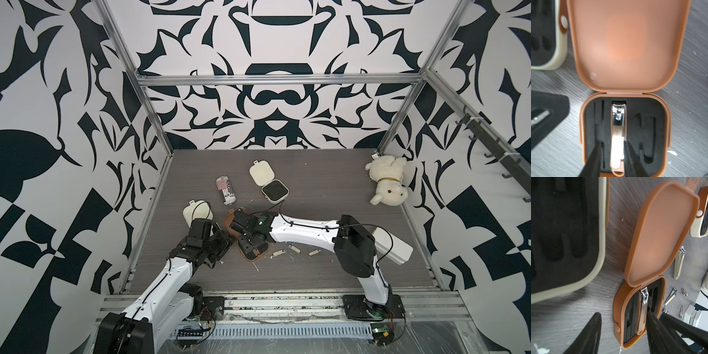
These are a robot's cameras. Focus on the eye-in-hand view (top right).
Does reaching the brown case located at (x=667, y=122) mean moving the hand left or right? right
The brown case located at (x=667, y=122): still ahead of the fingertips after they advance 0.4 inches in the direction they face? yes
